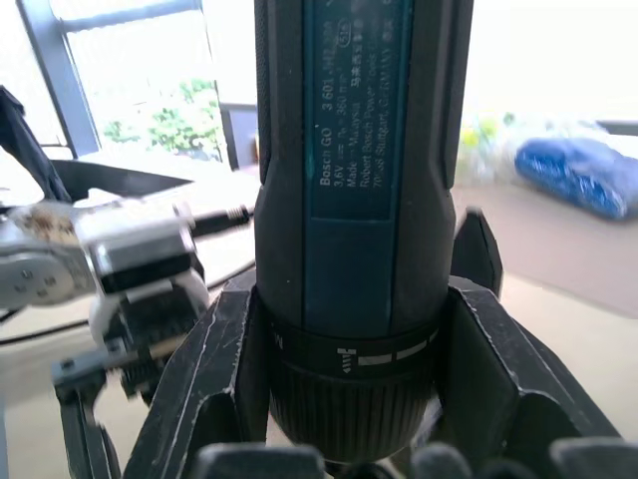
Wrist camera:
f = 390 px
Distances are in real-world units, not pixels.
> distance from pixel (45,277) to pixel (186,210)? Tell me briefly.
distance from pixel (45,277) to pixel (186,210) is roughly 0.124 meters
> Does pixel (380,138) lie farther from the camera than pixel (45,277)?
No
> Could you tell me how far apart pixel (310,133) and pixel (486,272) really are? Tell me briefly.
The straight-line distance between pixel (310,133) and pixel (486,272) is 0.097 meters.
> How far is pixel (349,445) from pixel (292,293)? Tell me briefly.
Pixel (349,445) and pixel (292,293) are 0.035 meters apart.
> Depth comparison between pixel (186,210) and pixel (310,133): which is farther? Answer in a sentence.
Looking at pixel (186,210) and pixel (310,133), the one further back is pixel (186,210).
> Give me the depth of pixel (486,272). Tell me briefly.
Along the camera's viewing axis, pixel (486,272) is 0.133 meters out.
